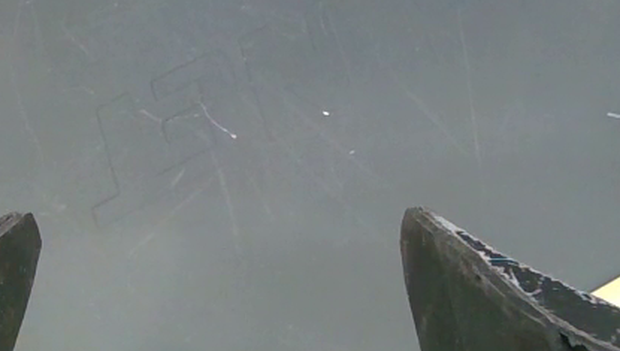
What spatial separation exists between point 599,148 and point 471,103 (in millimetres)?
59

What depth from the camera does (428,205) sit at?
28.2 centimetres

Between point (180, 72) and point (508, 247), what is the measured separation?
0.523ft

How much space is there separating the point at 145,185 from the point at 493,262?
0.190m

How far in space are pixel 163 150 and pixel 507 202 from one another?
5.86 inches

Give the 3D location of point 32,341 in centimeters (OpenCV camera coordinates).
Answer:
(-11.5, 6.8, 26.3)

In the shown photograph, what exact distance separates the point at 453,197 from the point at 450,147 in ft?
0.072

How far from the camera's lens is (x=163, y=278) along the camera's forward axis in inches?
10.60

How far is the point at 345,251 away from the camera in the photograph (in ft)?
0.908

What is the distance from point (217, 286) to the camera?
27.1cm

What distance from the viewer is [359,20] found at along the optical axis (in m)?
0.286

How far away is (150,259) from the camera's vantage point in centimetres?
26.9

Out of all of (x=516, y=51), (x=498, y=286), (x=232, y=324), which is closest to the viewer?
(x=498, y=286)

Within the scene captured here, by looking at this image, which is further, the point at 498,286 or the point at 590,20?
the point at 590,20

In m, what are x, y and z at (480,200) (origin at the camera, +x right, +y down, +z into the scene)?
(0.072, 0.010, 0.284)

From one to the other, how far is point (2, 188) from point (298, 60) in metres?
0.140

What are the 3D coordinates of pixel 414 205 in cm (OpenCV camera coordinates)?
(4.4, 1.2, 28.1)

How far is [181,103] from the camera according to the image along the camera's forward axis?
0.276 metres

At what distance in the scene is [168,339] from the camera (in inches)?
10.53

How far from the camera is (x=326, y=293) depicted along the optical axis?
0.900 feet

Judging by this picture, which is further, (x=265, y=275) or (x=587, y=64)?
(x=587, y=64)

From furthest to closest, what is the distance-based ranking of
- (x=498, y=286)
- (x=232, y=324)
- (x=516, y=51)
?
(x=516, y=51), (x=232, y=324), (x=498, y=286)

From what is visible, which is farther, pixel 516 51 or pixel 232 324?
pixel 516 51
